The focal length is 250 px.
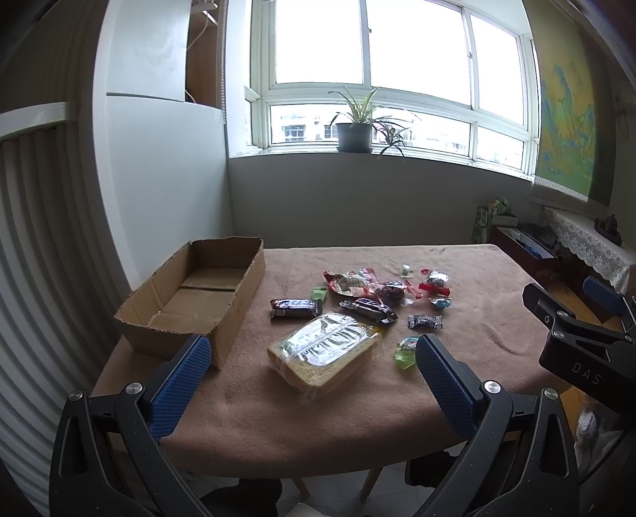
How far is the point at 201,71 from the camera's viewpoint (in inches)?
25.16

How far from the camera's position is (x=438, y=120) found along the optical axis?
1428mm

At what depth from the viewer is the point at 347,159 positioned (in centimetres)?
87.3

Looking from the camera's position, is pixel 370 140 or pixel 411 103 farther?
pixel 411 103

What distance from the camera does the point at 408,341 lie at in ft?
0.93

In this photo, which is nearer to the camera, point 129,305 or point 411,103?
point 129,305

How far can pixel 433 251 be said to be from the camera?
53.2 centimetres

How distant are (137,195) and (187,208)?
8.52 inches

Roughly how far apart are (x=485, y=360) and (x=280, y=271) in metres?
0.39

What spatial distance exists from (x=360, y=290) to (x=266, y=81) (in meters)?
1.58

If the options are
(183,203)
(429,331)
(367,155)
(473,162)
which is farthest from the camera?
(473,162)

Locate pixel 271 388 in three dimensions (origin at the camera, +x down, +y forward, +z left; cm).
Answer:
(13.8, 24.5, 4.7)

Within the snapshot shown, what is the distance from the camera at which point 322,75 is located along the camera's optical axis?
129.6 centimetres

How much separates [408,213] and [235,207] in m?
0.72

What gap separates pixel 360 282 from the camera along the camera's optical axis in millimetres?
419

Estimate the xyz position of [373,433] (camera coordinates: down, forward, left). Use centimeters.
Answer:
(16.7, 19.4, -6.0)

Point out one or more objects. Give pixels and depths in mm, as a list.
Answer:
- small black packet [424, 321]: 320 mm
- open cardboard box [239, 302]: 315 mm
- green jelly cup [406, 352]: 268 mm
- potted plant [354, 133]: 828 mm
- pink cloth [457, 255]: 520 mm

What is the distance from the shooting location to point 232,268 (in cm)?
47.6
